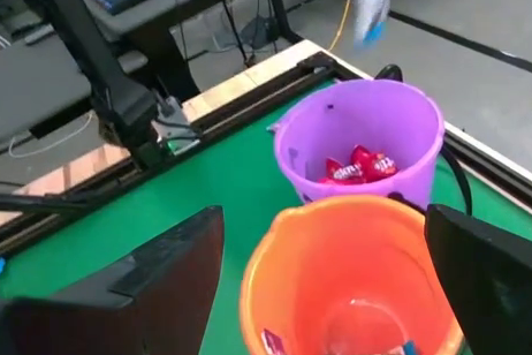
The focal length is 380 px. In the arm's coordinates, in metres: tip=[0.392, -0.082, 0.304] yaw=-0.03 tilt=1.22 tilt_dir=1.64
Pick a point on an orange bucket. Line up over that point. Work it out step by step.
Orange bucket: pixel (347, 282)
Spot straight below the gripper: below the picture
Error right in the picture ≈ -0.027 m
Error up in the picture ≈ 0.130 m
Picture right, in the arm's axes = (cos(yaw), sin(yaw)) = (cos(-0.03), sin(-0.03)) = (1.000, -0.030)
Picture up, in the arm's axes = (-sin(yaw), cos(yaw)) = (0.030, 1.000)
Move = error right × picture right + error up × picture up = -0.027 × (1.000, -0.030) + 0.130 × (0.030, 1.000) = (-0.023, 0.131) m
Goal = tip + move = (0.392, -0.082) + (-0.023, 0.131) = (0.369, 0.049) m
Distance to move = √((-0.023)² + 0.131²) = 0.133 m
Already lined up (within 0.02 m)? 0.133 ≥ 0.02, so no
